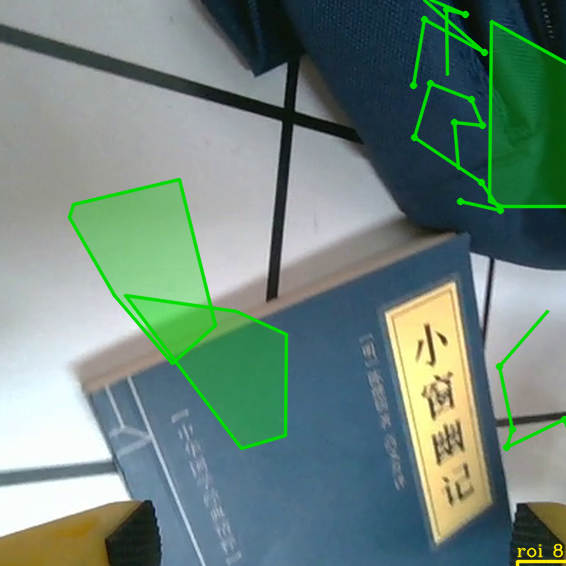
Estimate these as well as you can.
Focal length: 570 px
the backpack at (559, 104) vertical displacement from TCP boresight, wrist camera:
6 cm up
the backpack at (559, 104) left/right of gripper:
right
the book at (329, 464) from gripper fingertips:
8 cm
